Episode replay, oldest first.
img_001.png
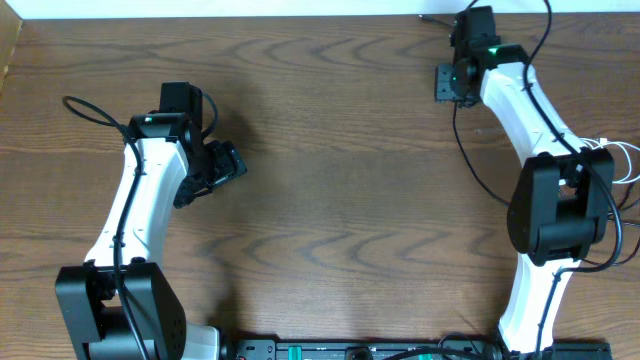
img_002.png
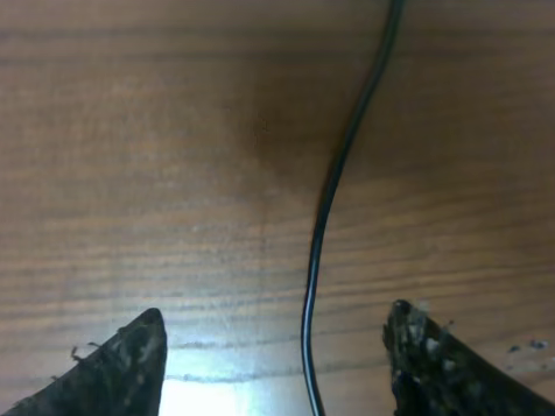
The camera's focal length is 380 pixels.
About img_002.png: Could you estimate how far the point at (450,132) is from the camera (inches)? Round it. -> 7in
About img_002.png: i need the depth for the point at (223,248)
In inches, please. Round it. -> 7in
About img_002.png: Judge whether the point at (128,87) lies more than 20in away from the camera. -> no
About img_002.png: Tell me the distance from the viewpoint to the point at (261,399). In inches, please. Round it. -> 7in
